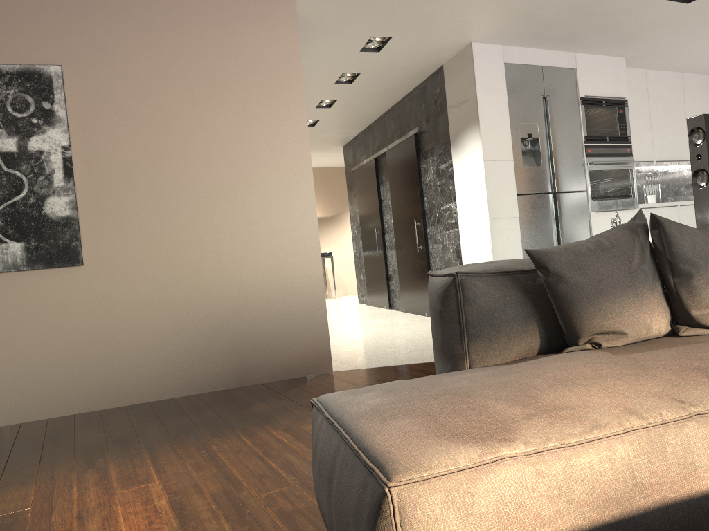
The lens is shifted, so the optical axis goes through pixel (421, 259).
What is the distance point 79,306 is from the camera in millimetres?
3551

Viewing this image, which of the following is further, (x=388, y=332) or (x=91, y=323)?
(x=388, y=332)

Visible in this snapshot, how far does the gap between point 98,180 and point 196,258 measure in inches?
28.0

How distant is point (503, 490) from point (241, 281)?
3.11 metres

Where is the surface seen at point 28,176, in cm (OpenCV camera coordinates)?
(-223, -47, 345)

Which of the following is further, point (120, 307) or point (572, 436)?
point (120, 307)

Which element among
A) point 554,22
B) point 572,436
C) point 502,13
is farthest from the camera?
point 554,22

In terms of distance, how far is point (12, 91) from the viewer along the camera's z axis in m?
3.43

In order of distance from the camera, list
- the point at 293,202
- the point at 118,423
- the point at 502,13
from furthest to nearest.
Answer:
the point at 502,13 > the point at 293,202 > the point at 118,423

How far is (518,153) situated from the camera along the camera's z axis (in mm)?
5493

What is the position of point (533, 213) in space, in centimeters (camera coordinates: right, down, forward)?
(102, -42, 554)

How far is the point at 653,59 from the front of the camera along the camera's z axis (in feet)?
21.0

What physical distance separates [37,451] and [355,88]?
4595mm

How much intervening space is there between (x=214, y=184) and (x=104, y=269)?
81cm

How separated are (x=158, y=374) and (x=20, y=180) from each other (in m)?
1.35

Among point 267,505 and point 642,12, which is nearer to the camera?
point 267,505

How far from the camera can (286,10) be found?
13.1 feet

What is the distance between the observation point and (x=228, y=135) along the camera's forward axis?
386 cm

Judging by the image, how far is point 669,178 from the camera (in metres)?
7.37

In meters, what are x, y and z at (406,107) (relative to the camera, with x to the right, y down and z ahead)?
(-0.17, -1.72, 6.88)

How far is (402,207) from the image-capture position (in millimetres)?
7193

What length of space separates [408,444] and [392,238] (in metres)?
6.68

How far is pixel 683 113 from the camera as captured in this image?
23.1 ft
